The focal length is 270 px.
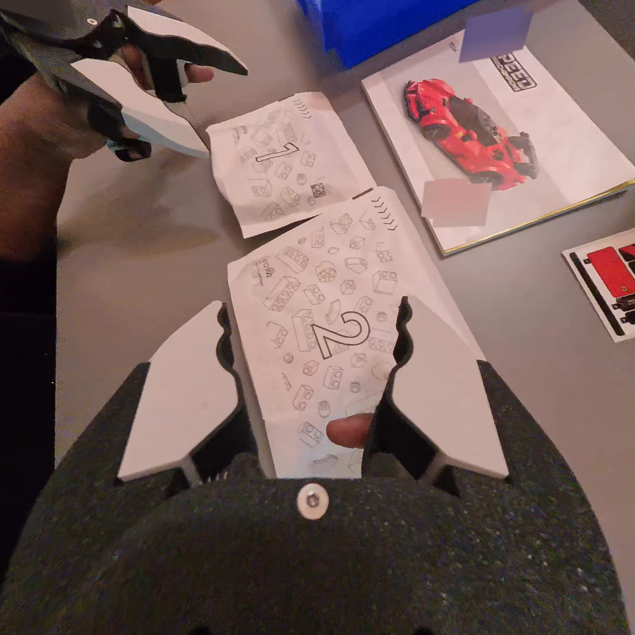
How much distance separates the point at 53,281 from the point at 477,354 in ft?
1.48

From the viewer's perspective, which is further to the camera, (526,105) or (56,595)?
(526,105)

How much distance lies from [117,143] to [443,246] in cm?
27.3

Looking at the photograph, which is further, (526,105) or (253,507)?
(526,105)

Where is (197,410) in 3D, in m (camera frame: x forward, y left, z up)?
(0.071, 0.032, -0.025)

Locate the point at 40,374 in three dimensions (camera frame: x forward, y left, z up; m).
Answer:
(0.267, 0.278, -0.057)

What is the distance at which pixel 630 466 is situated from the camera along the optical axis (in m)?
0.15

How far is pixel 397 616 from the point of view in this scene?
0.04 metres

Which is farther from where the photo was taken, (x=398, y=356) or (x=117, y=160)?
(x=117, y=160)

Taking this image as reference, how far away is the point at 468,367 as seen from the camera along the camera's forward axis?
0.08 meters

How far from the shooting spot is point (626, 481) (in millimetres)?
150

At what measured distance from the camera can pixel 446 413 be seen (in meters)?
0.07

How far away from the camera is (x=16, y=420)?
243 mm

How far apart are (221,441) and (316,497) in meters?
0.03

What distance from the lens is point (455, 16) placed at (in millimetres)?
250

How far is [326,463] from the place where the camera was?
16.7cm
